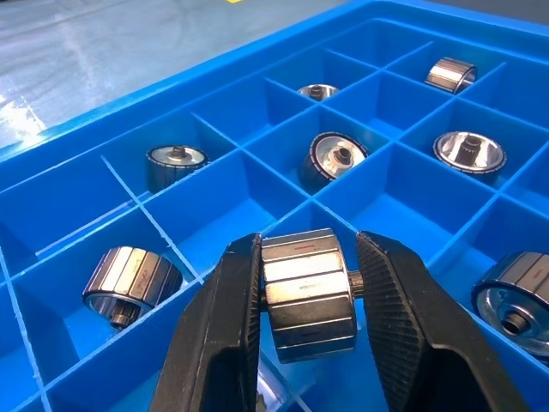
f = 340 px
Question: What's the distance to the faceted shiny silver metal roller at (x=307, y=293) from the camera position?
Answer: The faceted shiny silver metal roller at (x=307, y=293) sits about 86 millimeters away.

Question: Of the surface at (x=481, y=244) and the surface at (x=220, y=136), which lies nearer to the camera?
Answer: The surface at (x=481, y=244) is nearer.

Question: how far is it the faceted shiny silver metal roller at (x=307, y=293) to the surface at (x=402, y=270)
Answer: Just about 24 millimeters.

Question: Tell me which of the surface at (x=463, y=318) and the surface at (x=519, y=92) is more distant from the lens.
Answer: The surface at (x=519, y=92) lies farther out.

Question: How far is it from the surface at (x=481, y=244) over to the surface at (x=114, y=311)?
Answer: They're about 157 millimeters apart.

Question: Where along the depth axis is the surface at (x=402, y=270), counting from the camera?
Answer: Somewhere near 73 millimeters.

Question: Distance of the surface at (x=114, y=311) from the lens?
Answer: It's roughly 129 millimeters from the lens.

